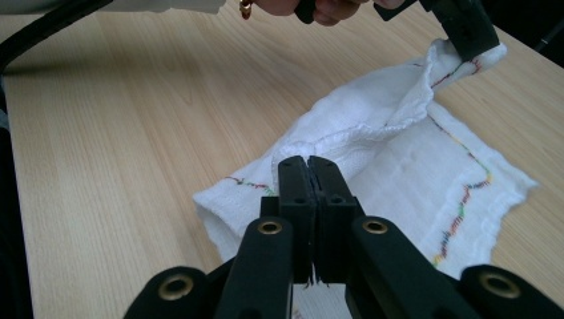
Q: What is the depth value of the spot at pixel 27,146?
1: 40.5 cm
2: 20.2 cm
A: 2
Q: If I'm looking through this camera, how far away is the spot at pixel 79,181?
1: 19.3 cm
2: 6.3 cm
3: 11.1 cm
A: 1
Q: Between the spot at pixel 407,190 and the spot at pixel 181,198, what's closest to the camera?
1: the spot at pixel 181,198
2: the spot at pixel 407,190
A: 1
Q: what depth is the spot at pixel 475,134 at
1: 28.4 cm
2: 18.1 cm
A: 1
Q: distance from the spot at pixel 27,146 to the spot at pixel 79,181?
1: 2.4 cm
2: 0.5 cm
3: 1.1 cm
4: 5.0 cm
A: 4
Q: Estimate depth: the spot at pixel 326,24.
1: 9.3 cm
2: 24.6 cm
3: 15.1 cm
A: 2
Q: Distance of the spot at pixel 407,190 relative to the spot at pixel 475,134?
1: 11.8 cm
2: 7.4 cm
A: 1
